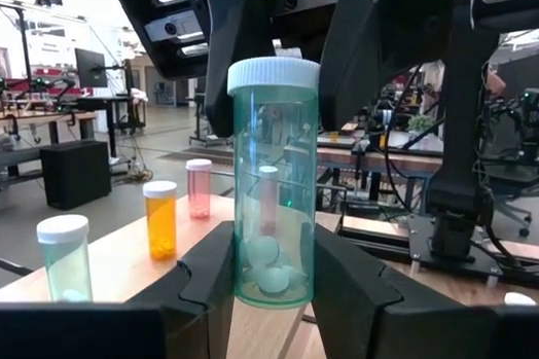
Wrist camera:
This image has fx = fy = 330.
Question: Flicking between left and right images of a stereo camera here, which would appear to jump less: the yellow bottle at 158,189 or the green medicine bottle at 274,81?
Answer: the yellow bottle

Question: In photo terms, if a rope tied to the yellow bottle at 158,189 is pulled leftwards, does the yellow bottle at 158,189 move away from the centre or toward the centre?
Answer: away from the centre

Question: To pan the camera from the yellow bottle at 158,189 toward the green medicine bottle at 274,81, which way should it turn, left or right?
Answer: right

Question: Suppose a person claims the yellow bottle at 158,189 is farther from the lens than the green medicine bottle at 274,81. Is that person wrong or right?
Answer: right

